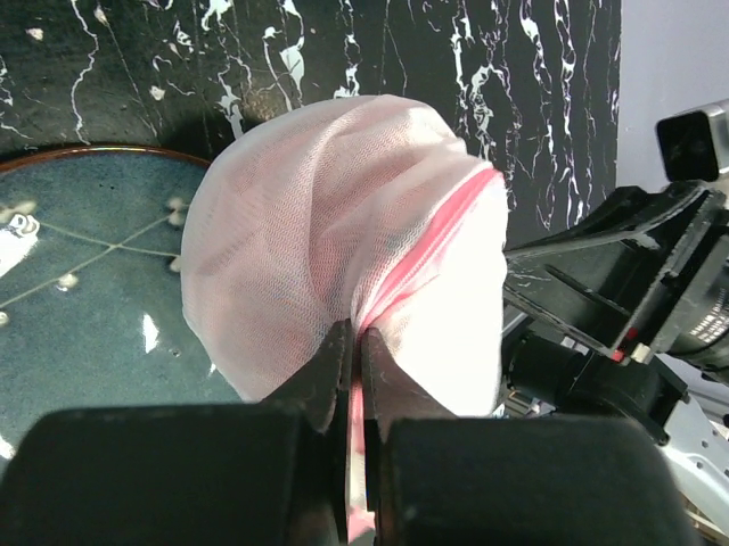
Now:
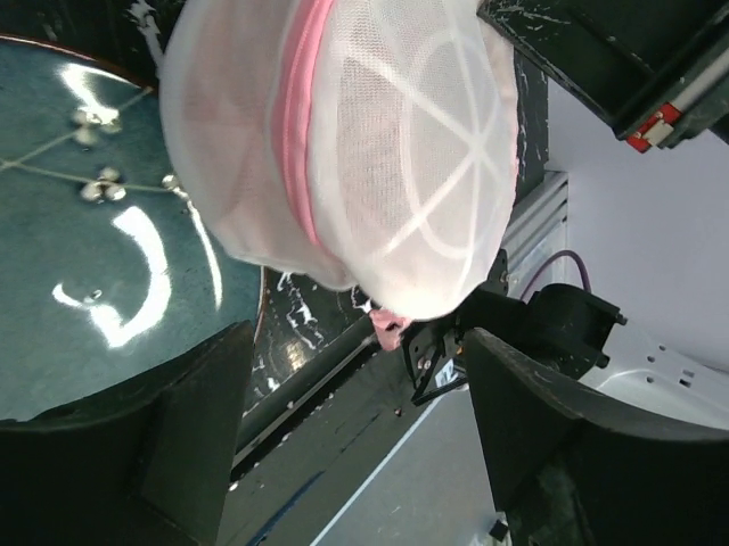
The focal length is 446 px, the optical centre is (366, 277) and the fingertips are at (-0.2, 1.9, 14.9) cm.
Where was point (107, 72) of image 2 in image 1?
[198, 166]
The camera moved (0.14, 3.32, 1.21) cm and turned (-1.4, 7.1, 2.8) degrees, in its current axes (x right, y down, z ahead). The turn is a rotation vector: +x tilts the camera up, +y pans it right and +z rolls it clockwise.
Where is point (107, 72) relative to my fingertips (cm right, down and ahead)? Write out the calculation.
In image 1: (198, 166)
Lens distortion: small
With the camera's turn undone = (198, 166) rotated by (1.4, -7.1, -2.8) degrees = (124, 158)
Shift in y = 158 - 72 = 86 px
Pixels from centre = 158 - 277 = -119 px
Depth = (focal length × move down - pixels from centre × move ahead) / shift = (446 × 3.32 - (-119) × 1.21) / 86 = (1480.72 - (-143.99)) / 86 = 1624.71 / 86 = 18.9 cm
Right of the camera ≈ -11.2 cm
Down from the camera ≈ -8.8 cm
From the fingertips = (right, down, depth) - fingertips = (-11.2, -8.8, 18.9) - (-0.2, 1.9, 14.9) = (-11.0, -10.7, 4.0) cm
Would the fingertips close on that exact spot? no
